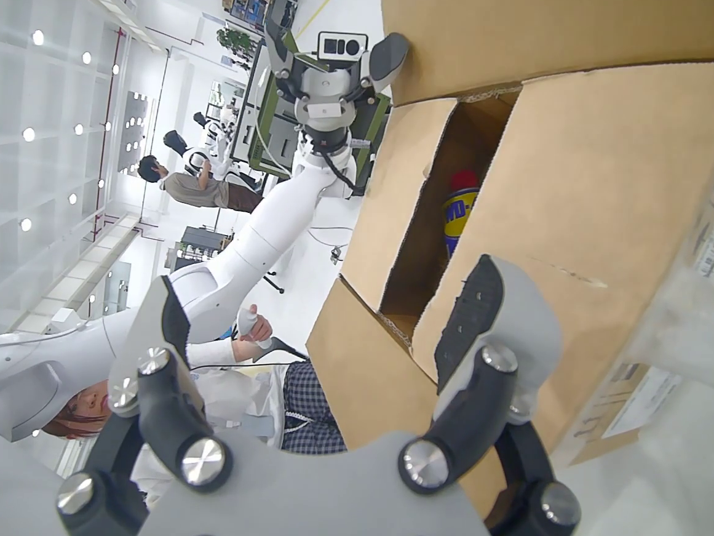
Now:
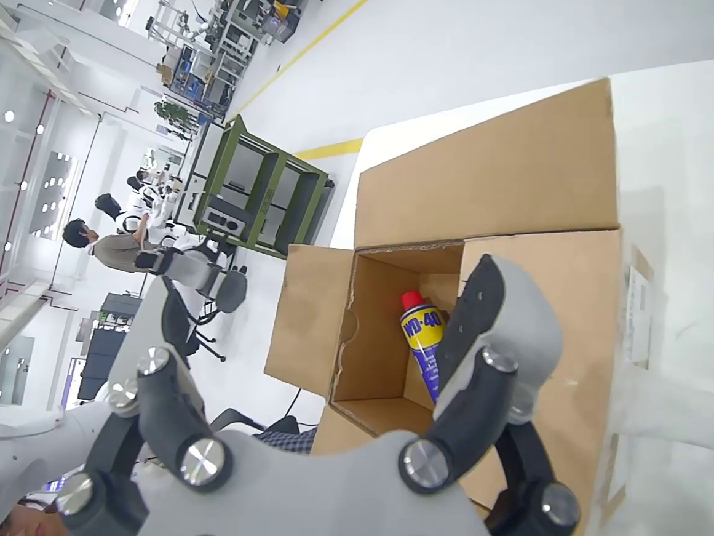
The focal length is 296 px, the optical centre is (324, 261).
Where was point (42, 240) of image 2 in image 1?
[129, 177]
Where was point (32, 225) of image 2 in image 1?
[120, 164]
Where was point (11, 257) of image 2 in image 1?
[105, 193]
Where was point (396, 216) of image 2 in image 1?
[421, 130]
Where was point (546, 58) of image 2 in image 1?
out of view
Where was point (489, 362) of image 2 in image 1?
on the gripper
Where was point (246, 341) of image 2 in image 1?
[302, 276]
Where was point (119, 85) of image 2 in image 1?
[182, 15]
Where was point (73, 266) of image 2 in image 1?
[157, 202]
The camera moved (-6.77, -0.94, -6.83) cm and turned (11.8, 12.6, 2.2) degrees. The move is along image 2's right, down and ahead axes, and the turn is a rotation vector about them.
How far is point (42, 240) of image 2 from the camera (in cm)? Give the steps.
In image 1: (129, 177)
Lens distortion: too large to triangulate
Estimated depth ≈ 528.1 cm
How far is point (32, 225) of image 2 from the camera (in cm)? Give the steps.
In image 1: (120, 164)
Lens distortion: too large to triangulate
Estimated depth ≈ 523.8 cm
